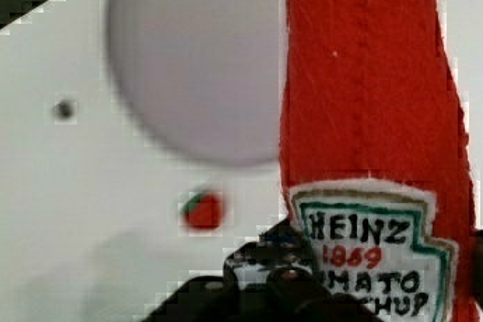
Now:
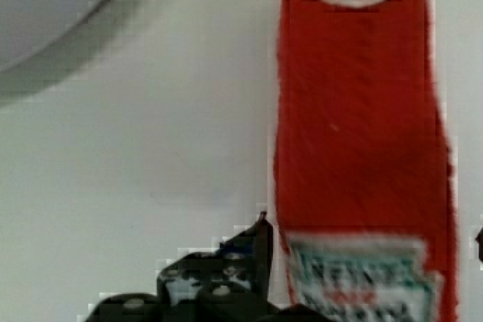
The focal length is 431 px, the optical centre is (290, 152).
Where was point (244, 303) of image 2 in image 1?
on the gripper
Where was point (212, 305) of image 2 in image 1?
on the gripper
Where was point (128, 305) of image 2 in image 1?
on the gripper
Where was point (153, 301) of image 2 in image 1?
on the gripper
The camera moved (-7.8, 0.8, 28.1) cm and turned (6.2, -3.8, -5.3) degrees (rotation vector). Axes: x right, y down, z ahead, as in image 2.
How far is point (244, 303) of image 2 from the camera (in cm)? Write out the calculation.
Same point in image 1: it moves with the camera, so can't triangulate
Depth ≈ 9.6 cm
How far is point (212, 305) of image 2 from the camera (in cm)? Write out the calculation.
Same point in image 1: it moves with the camera, so can't triangulate
Depth ≈ 9.6 cm
